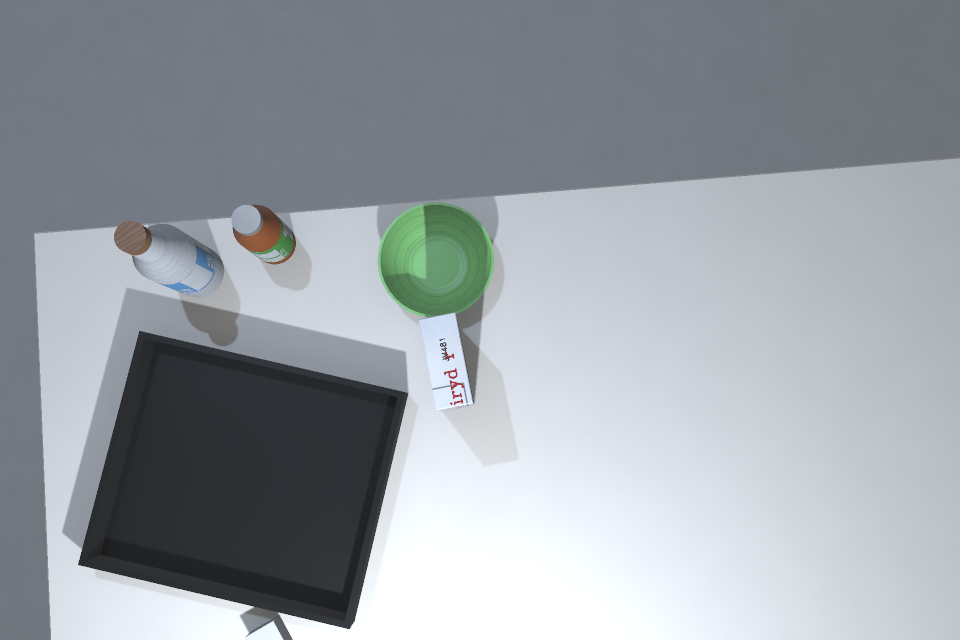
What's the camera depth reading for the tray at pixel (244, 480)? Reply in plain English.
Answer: Approximately 1158 mm.
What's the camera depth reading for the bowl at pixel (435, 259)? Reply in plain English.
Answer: Approximately 1181 mm.
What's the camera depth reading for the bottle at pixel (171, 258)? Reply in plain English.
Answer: Approximately 1021 mm.
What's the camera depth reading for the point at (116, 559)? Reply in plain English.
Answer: Approximately 1146 mm.
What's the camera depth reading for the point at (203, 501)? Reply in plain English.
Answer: Approximately 1156 mm.
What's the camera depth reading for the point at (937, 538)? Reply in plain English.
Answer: Approximately 1153 mm.
